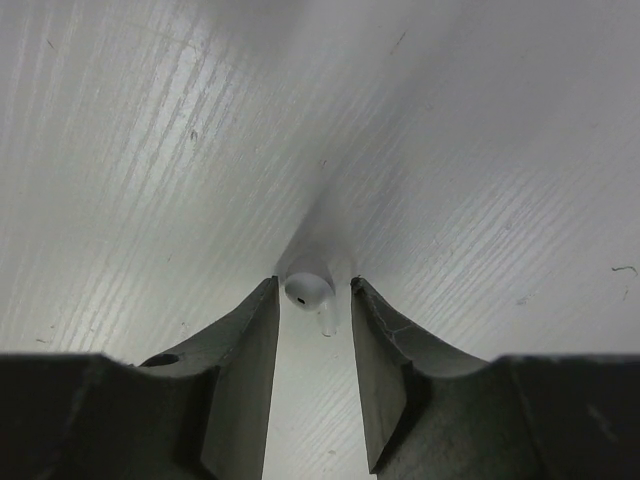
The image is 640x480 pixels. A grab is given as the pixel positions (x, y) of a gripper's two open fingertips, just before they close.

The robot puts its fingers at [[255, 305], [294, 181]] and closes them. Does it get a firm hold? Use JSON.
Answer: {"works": false, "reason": "misses"}

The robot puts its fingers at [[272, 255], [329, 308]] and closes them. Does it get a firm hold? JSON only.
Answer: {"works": false, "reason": "slips"}

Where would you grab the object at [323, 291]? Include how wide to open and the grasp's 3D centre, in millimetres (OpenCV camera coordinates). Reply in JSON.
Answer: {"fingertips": [[299, 320], [323, 247]], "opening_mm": 35, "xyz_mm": [-4, 17, 152]}

